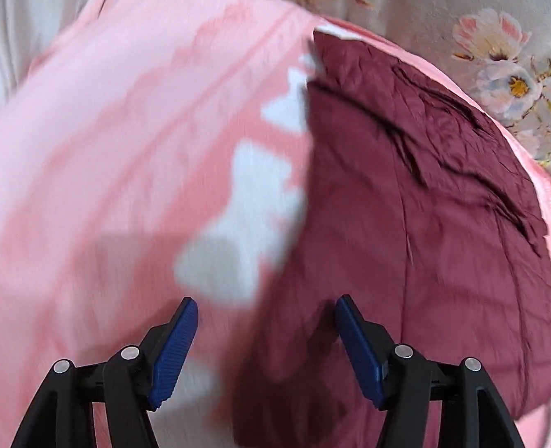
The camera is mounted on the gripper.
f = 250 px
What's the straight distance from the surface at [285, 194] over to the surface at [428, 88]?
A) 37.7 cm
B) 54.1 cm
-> A)
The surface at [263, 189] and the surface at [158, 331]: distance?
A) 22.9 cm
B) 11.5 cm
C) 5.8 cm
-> B)
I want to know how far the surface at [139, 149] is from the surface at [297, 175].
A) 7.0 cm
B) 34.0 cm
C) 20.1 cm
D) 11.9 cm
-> D)
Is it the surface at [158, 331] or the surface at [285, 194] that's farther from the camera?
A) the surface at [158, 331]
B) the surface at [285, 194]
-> B)
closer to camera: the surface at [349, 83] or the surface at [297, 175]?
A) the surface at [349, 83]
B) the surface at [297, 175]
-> B)
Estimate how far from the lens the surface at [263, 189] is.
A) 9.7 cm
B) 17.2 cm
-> B)
